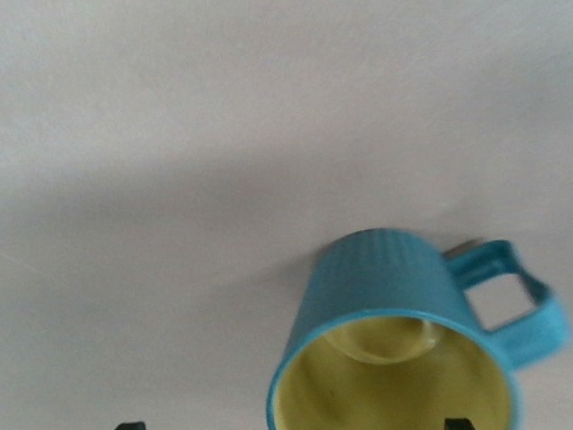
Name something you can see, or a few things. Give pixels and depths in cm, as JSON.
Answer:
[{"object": "cup", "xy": [398, 381], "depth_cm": 23.8}]

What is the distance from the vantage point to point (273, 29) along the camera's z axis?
0.231 m

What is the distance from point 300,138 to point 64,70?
11.7cm

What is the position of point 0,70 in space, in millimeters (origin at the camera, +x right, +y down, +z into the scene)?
(-136, -69, 257)

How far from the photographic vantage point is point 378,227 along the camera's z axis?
248 millimetres

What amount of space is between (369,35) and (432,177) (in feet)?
0.232

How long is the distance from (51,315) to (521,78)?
0.899 feet

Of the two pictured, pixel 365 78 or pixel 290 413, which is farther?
pixel 365 78

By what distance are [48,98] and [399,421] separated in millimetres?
225

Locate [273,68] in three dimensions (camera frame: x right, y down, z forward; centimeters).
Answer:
(-0.5, -6.7, 23.6)

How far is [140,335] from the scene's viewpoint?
285 mm

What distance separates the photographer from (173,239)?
26.6 centimetres

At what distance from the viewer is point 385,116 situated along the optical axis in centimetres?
23.3

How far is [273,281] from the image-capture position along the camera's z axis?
264 millimetres

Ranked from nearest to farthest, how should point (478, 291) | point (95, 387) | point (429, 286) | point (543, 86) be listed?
point (429, 286) → point (543, 86) → point (478, 291) → point (95, 387)

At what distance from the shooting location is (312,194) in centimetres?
24.8

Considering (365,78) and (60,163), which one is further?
(60,163)

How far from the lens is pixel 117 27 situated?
0.794 ft
